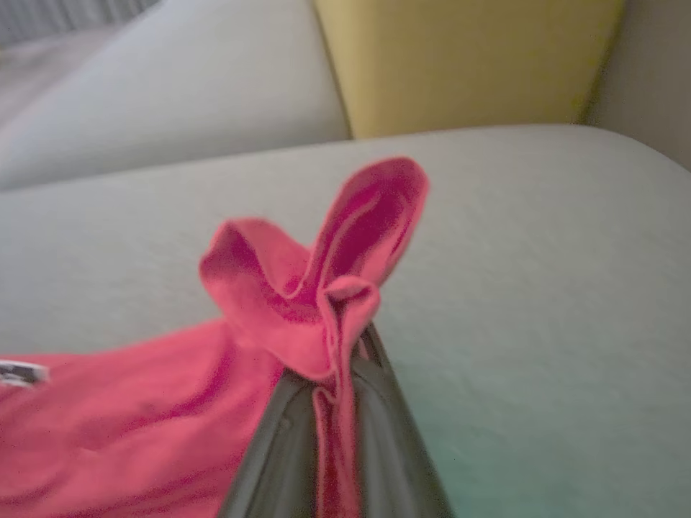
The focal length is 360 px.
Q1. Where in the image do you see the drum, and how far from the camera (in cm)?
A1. I'd need a view that shows the drum, and this one doesn't.

